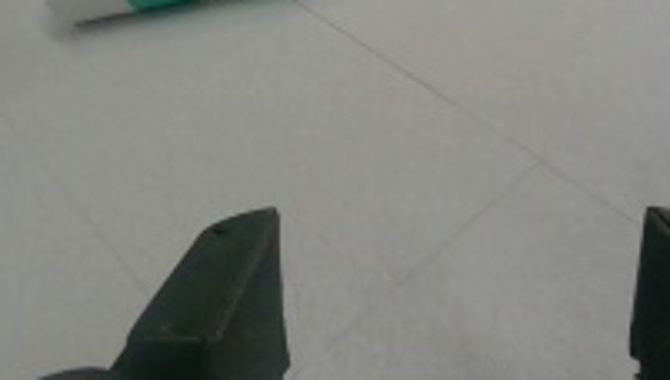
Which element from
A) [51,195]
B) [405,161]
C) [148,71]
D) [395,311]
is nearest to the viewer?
[395,311]

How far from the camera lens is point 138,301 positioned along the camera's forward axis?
17.9 centimetres

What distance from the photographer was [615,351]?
0.144 m

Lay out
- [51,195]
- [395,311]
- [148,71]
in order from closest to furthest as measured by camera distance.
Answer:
[395,311]
[51,195]
[148,71]

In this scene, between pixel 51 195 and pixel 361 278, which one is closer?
pixel 361 278

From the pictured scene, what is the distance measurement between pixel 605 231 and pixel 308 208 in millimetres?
73

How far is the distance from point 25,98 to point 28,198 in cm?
4.4

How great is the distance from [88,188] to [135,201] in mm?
17

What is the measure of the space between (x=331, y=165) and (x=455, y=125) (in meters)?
0.034

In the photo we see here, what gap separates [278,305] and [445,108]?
111 millimetres

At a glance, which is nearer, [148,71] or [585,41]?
[585,41]

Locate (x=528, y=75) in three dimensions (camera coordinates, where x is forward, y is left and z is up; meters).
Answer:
(0.197, -0.053, 0.031)

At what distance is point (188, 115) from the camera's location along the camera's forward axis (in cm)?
21.7

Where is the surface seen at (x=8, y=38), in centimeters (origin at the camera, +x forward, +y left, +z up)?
(26.1, 11.1, 5.2)

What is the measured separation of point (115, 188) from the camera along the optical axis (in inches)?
8.07

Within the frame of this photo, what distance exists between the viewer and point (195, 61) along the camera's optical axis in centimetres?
23.1

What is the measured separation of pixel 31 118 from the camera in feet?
0.760

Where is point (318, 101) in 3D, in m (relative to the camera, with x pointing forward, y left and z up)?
(0.208, 0.004, 0.025)

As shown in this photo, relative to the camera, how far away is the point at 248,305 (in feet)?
0.273

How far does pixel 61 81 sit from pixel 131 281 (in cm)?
8.8

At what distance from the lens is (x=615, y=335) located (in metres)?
0.146

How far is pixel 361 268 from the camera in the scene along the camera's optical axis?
0.559 ft
